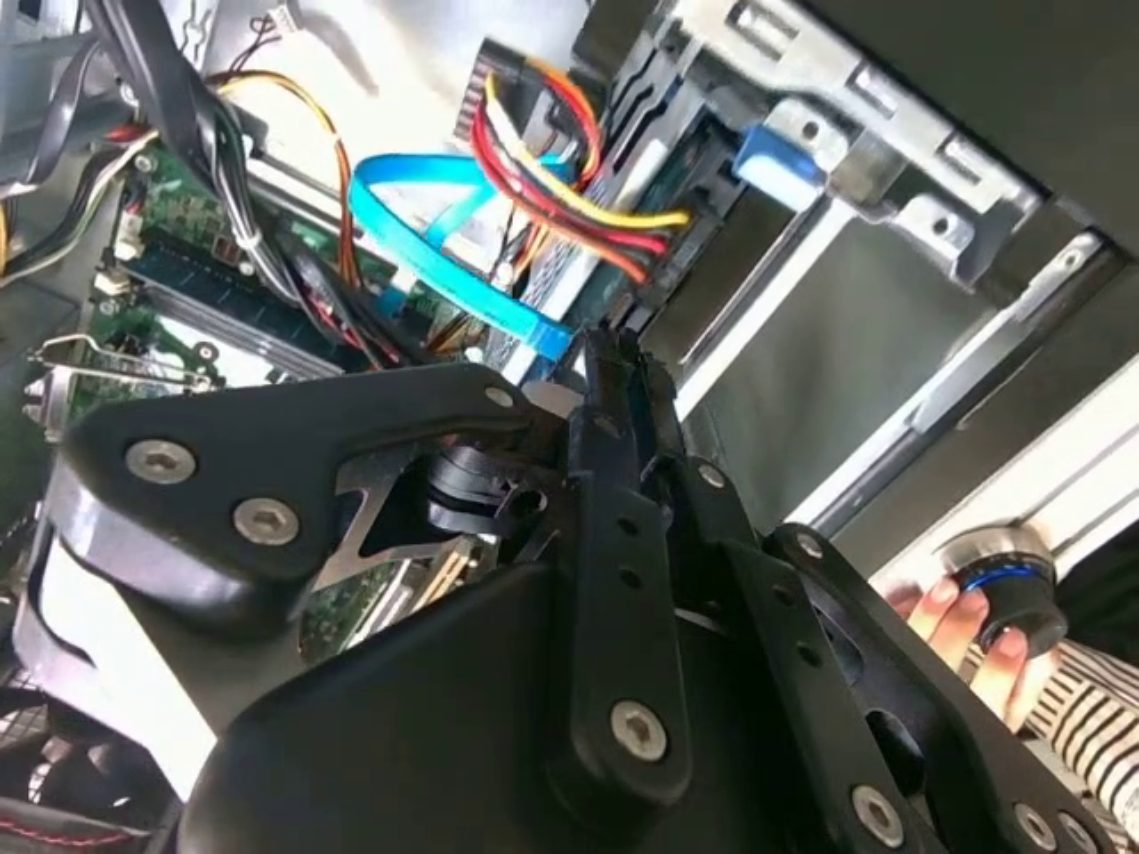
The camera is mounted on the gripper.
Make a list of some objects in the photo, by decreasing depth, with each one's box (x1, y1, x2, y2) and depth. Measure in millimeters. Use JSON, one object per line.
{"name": "green circuit board", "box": [69, 299, 224, 420], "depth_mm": 317}
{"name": "black cable bundle", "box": [5, 151, 117, 276], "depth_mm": 288}
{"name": "green circuit board", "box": [139, 148, 395, 286], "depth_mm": 287}
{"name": "black cable bundle", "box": [278, 226, 436, 368], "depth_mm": 254}
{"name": "black cable bundle", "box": [23, 39, 98, 187], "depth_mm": 196}
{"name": "black cable bundle", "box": [85, 0, 326, 329], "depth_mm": 192}
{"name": "multicolored power cable", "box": [472, 64, 691, 283], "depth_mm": 150}

